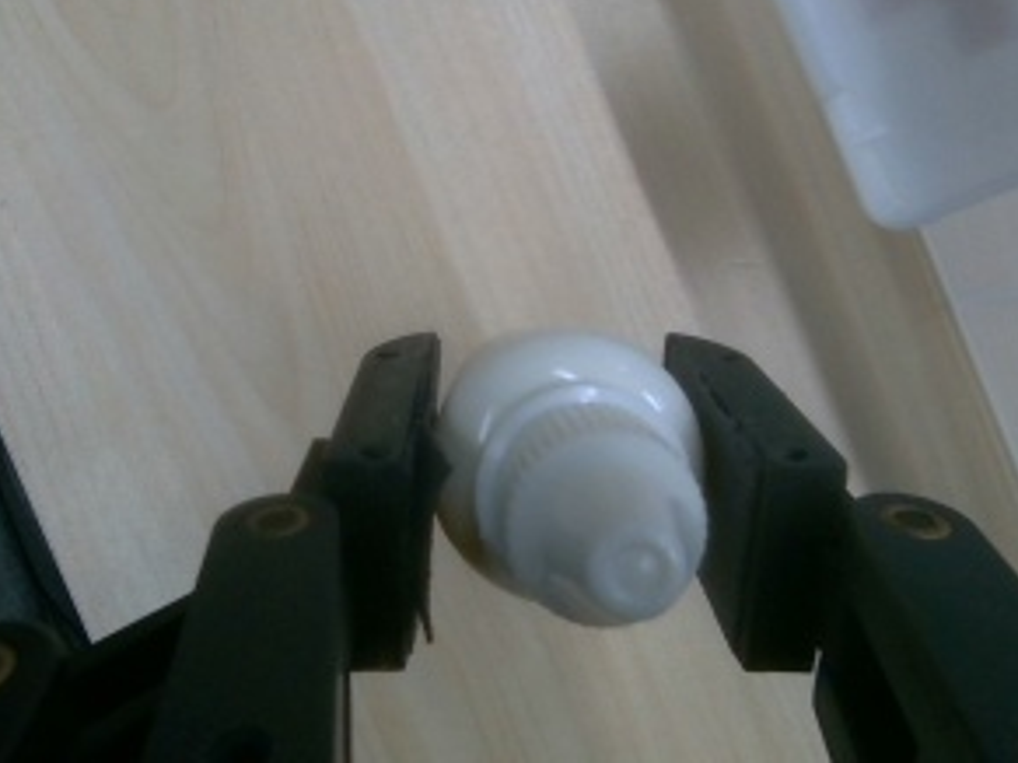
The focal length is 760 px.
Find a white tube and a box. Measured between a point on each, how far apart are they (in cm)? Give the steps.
White tube: at (568, 463), depth: about 7.3 cm
Box: at (981, 68), depth: about 10.9 cm
Gap in the image plane: about 8.2 cm
Depth gap = 10.9 - 7.3 = 3.6 cm
Straight-line distance = sqrt(gap in the image plane^2 + depth gap^2) = sqrt(8.2^2 + 3.6^2) = 9.0 cm
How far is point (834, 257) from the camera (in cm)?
17.6
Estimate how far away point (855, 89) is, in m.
0.119
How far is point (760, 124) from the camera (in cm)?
17.4
